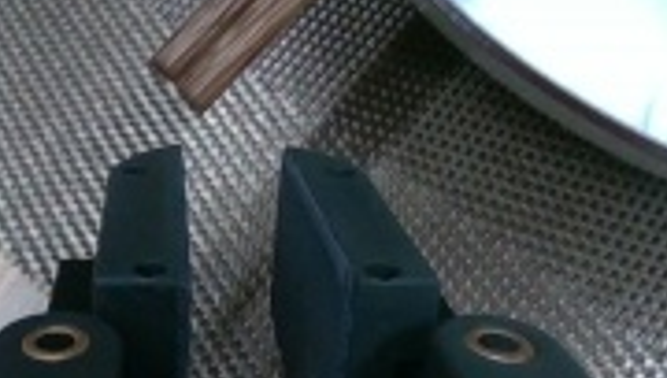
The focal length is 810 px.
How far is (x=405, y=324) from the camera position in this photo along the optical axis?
0.079m

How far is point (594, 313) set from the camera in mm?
129

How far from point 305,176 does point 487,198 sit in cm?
4.5

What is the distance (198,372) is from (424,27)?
0.070m

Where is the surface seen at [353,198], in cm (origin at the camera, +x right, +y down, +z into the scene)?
(0.2, 0.1, 9.3)

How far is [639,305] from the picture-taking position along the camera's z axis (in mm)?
130

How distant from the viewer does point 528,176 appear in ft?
0.446

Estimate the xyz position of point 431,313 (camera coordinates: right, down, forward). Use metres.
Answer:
(0.009, 0.012, 0.079)

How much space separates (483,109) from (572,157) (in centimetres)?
1.5

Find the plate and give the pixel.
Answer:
(631, 27)

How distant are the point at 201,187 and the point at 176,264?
0.176 ft

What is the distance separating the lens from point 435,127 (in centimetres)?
13.7

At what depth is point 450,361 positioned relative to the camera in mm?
73

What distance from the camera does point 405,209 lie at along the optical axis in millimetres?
132

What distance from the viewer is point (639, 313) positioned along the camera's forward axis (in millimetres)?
130
